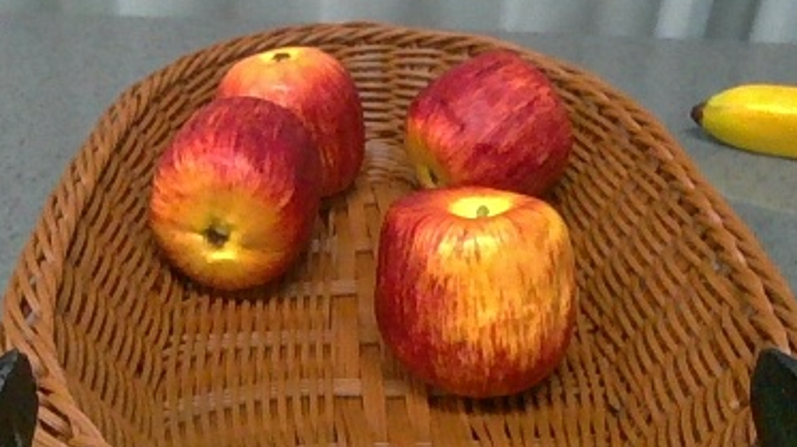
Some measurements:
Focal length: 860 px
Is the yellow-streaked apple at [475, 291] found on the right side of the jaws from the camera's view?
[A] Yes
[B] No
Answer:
A
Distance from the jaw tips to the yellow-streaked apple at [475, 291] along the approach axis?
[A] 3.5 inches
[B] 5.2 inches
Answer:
B
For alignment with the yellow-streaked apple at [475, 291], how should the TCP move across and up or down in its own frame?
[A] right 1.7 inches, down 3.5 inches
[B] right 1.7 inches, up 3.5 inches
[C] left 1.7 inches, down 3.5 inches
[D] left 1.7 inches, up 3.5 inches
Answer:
A
